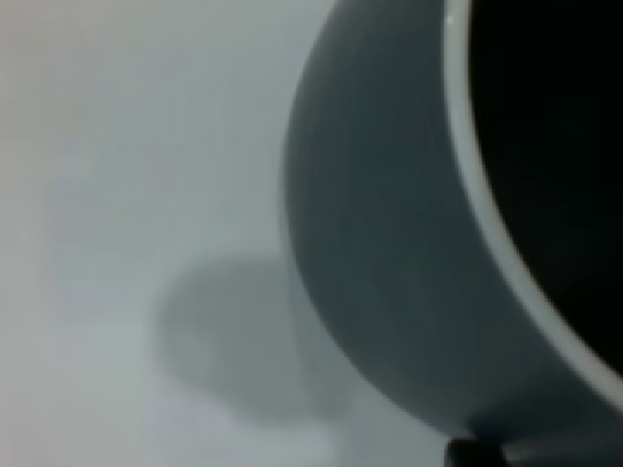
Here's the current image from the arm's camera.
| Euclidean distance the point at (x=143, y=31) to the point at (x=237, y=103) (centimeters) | 2 |
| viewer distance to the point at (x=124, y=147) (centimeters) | 17 |
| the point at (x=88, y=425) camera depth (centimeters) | 16 |
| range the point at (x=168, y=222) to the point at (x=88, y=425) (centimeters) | 4 |
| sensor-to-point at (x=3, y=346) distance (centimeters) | 16 |
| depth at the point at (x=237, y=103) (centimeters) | 17 |
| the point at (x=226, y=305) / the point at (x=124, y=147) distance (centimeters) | 4 |
